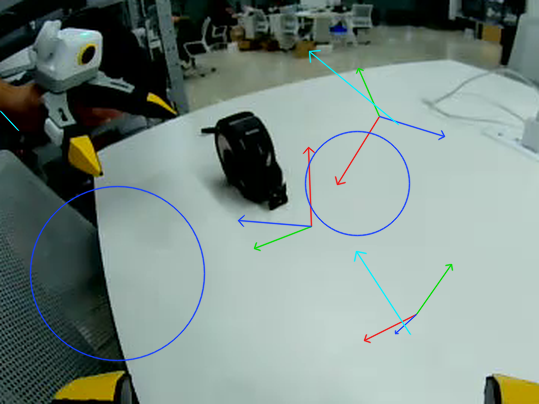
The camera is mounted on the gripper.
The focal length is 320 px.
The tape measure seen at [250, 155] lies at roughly 13 inches from the camera.
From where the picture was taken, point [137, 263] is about 11 inches away.
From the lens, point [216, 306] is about 9 inches away.
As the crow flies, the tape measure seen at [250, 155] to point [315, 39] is 153 inches.
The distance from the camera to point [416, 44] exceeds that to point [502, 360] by 142 inches.
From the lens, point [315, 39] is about 142 inches away.
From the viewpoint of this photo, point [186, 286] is 10 inches away.
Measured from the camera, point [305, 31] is 143 inches away.
